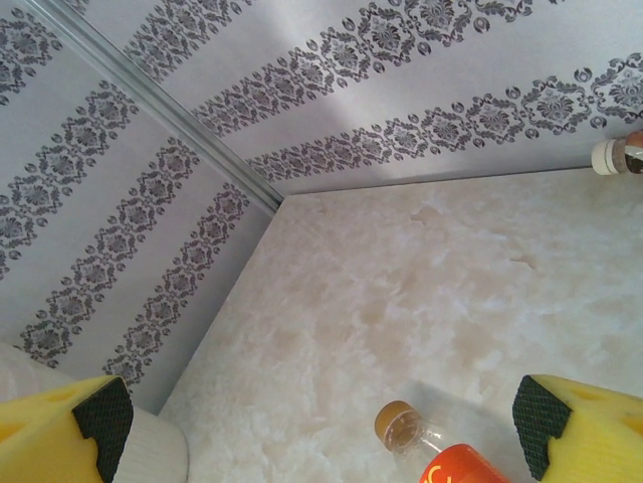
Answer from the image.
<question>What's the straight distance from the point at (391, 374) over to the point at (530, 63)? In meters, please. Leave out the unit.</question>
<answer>0.32</answer>
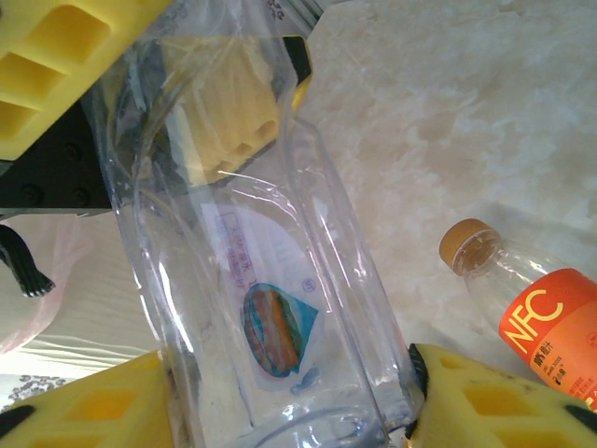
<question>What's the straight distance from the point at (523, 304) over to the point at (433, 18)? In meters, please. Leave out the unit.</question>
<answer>0.38</answer>
